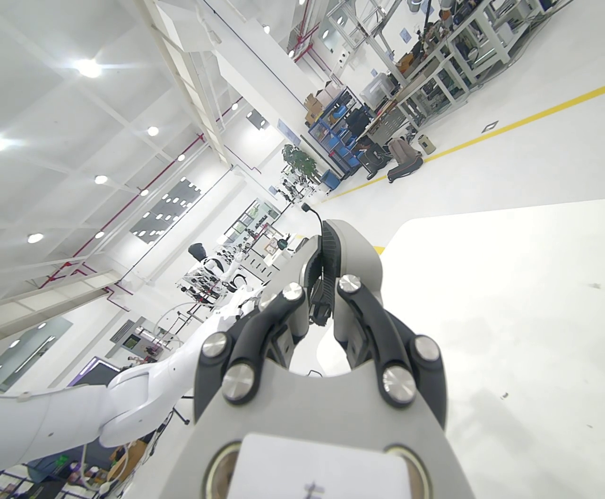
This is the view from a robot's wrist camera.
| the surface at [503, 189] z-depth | 1.53 m |
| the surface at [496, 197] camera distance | 1.52 m |
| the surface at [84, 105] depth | 4.24 m |
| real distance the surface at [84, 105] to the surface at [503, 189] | 7.05 m |
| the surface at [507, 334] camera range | 0.35 m |
